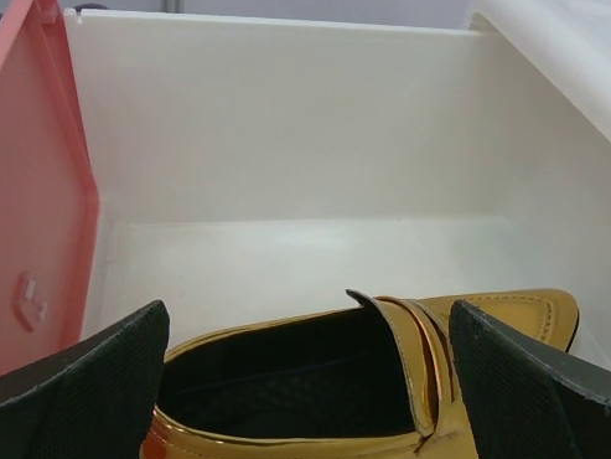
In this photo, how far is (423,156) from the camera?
1.239 feet

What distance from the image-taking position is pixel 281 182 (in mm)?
375

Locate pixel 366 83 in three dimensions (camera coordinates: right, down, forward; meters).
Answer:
(0.042, -0.100, 0.335)

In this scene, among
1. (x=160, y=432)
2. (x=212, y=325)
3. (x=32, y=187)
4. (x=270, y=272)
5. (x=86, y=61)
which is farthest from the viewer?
(x=270, y=272)

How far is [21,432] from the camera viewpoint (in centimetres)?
7.4

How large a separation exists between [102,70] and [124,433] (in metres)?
0.250

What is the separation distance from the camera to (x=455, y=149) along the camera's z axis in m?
0.380

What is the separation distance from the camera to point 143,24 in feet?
0.948

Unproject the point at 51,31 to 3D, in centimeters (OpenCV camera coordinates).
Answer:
(-13.7, -10.6, 26.5)

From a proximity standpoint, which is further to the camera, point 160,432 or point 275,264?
point 275,264

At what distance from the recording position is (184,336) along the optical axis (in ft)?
1.042

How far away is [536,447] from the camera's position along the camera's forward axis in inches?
3.54

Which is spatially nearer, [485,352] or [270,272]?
[485,352]

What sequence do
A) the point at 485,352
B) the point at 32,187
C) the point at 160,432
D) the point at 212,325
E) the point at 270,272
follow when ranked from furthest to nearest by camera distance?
the point at 270,272, the point at 212,325, the point at 32,187, the point at 160,432, the point at 485,352

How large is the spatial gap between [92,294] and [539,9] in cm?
32.8

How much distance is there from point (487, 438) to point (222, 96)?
10.63 inches

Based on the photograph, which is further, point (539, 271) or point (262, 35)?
point (539, 271)

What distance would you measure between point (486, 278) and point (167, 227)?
25.7 cm

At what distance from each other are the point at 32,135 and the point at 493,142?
0.318 meters

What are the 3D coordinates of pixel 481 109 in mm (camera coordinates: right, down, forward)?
(131, -89, 361)

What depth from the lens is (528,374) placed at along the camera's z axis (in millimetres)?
93

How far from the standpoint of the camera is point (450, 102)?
352 millimetres

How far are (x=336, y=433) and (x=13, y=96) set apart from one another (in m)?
0.213
